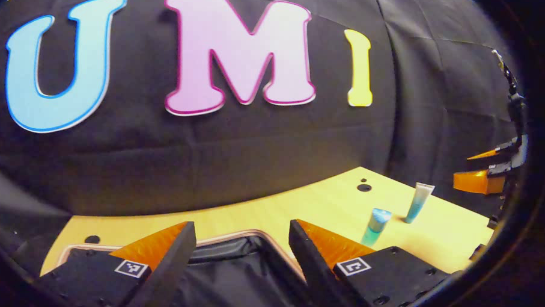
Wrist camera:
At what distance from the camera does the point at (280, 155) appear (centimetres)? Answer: 49.7 centimetres
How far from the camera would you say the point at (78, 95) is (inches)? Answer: 7.8 inches
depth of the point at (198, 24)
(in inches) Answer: 10.7 inches
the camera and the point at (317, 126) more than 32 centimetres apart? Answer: yes
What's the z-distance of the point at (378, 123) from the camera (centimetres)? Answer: 64.8 centimetres
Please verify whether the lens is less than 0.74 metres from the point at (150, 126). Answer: yes
